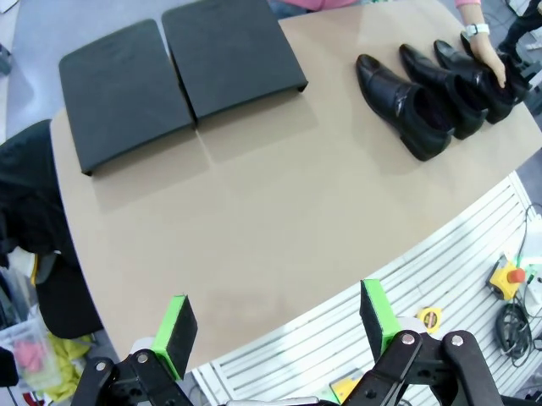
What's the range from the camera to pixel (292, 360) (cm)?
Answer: 59.2 centimetres
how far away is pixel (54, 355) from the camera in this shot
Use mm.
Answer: 1028 millimetres
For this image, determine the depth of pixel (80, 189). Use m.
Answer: 0.505 metres
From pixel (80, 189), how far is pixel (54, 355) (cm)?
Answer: 107.2 centimetres
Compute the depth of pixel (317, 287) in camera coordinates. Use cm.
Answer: 49.8 centimetres
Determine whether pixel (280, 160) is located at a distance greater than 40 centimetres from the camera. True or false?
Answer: true
